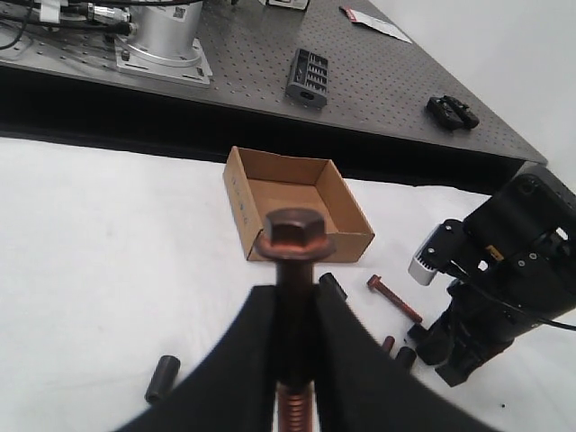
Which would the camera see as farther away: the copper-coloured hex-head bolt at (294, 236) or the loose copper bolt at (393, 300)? The loose copper bolt, by depth.
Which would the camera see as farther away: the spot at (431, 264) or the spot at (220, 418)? The spot at (431, 264), by depth.
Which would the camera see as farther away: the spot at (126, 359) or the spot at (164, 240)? The spot at (164, 240), by depth.
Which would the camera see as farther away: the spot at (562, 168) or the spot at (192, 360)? The spot at (562, 168), by depth.
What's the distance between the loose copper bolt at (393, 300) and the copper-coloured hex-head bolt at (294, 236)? They're about 447 millimeters apart.
